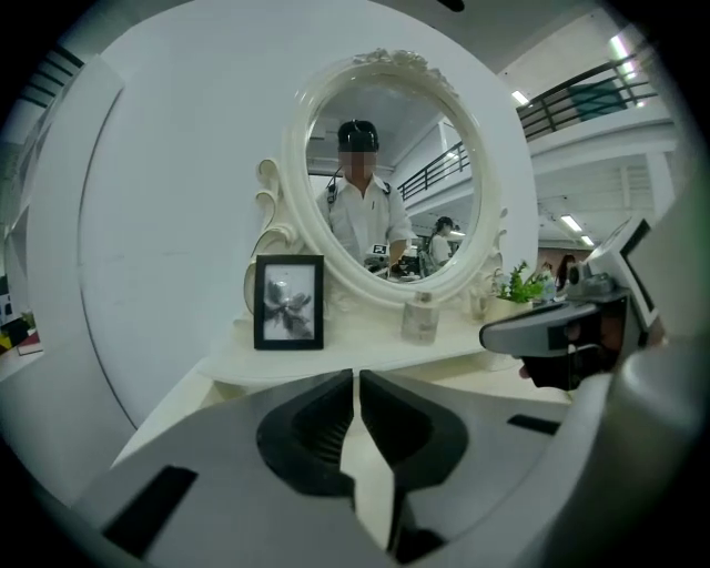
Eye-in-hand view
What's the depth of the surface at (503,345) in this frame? 0.117m
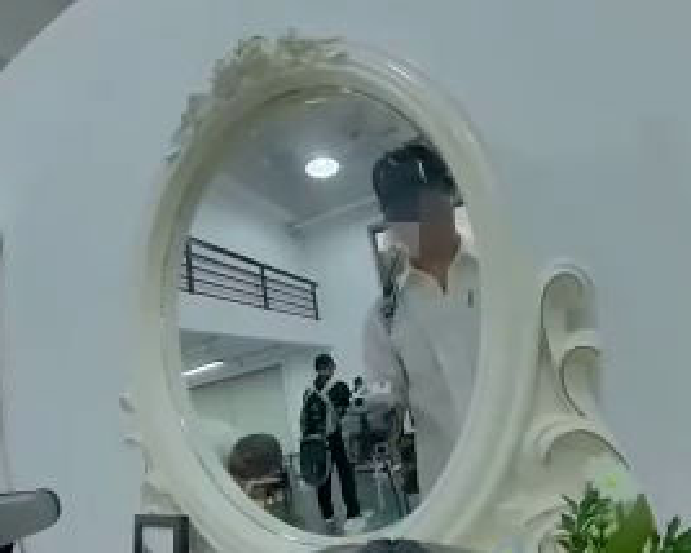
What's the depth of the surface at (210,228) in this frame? 0.594m
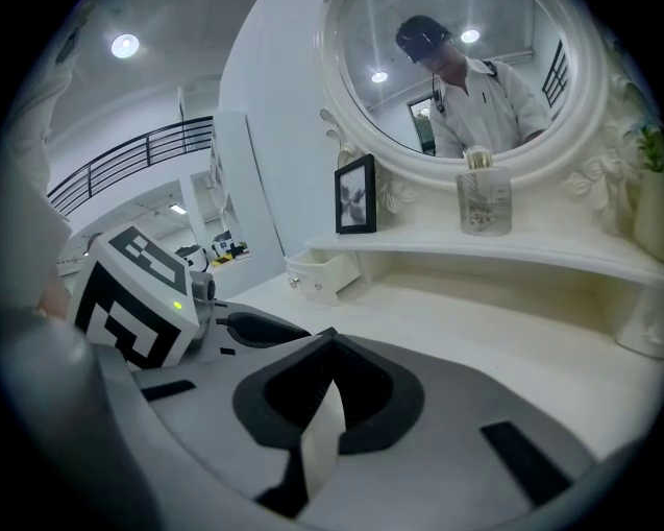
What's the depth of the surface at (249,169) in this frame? 1.015m
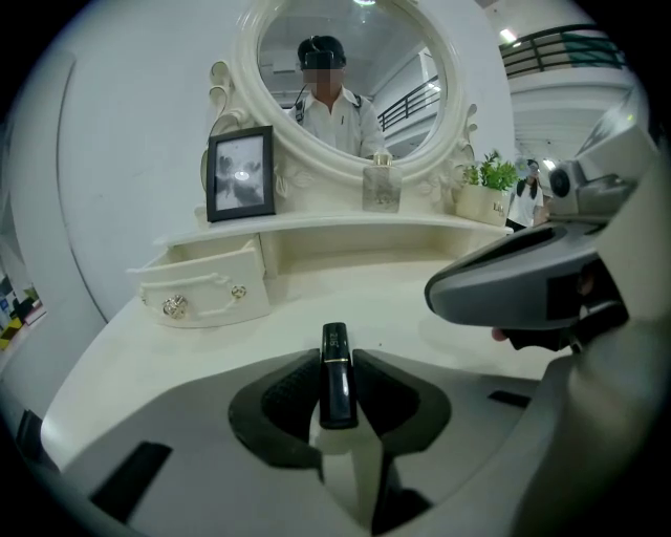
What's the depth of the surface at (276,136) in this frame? 0.219m
